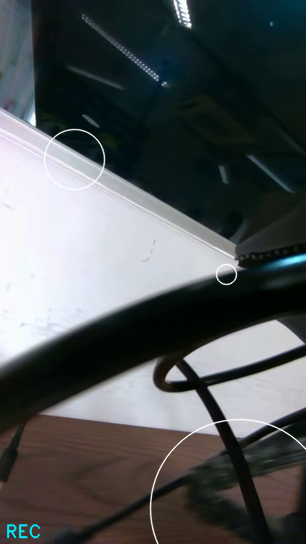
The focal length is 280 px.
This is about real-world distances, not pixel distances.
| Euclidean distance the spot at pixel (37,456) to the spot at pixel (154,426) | 233 mm |
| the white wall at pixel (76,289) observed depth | 384 mm |
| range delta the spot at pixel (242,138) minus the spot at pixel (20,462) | 1750 mm |
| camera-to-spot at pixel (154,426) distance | 531 mm |
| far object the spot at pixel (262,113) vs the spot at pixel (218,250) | The spot at pixel (262,113) |
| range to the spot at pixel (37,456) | 366 mm |
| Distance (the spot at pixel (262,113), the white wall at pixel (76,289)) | 2247 mm |
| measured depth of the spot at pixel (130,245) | 392 mm |
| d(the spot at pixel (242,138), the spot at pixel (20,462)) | 2311 mm |
